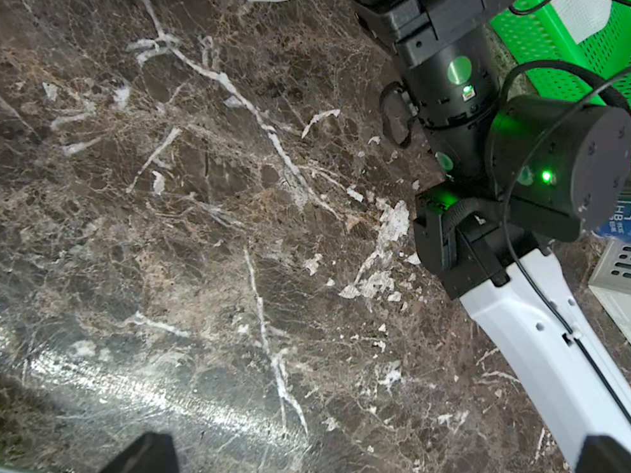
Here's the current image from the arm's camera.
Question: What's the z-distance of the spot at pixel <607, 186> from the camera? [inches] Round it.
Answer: 8 inches

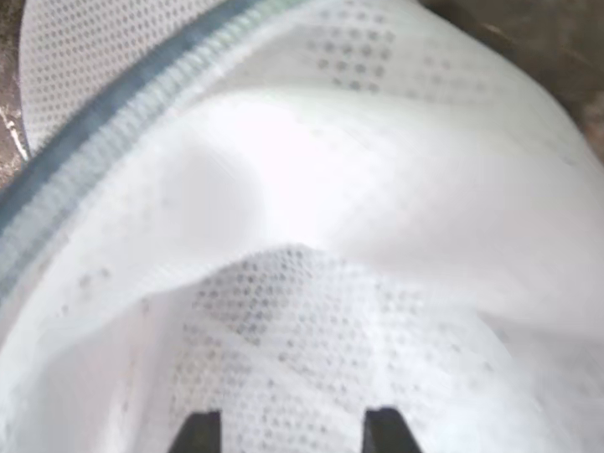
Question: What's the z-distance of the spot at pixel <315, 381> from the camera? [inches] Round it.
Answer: 6 inches

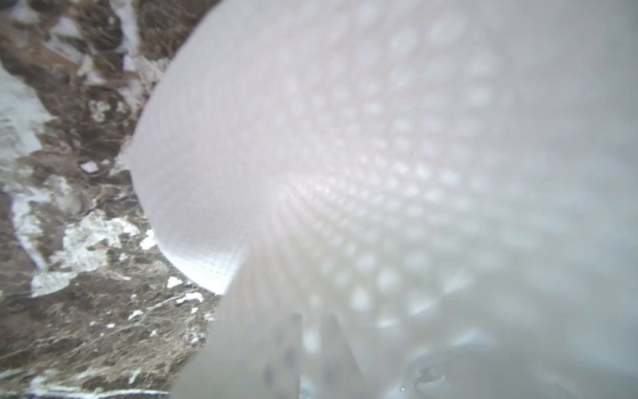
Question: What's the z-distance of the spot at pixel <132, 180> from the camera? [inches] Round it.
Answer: 4 inches

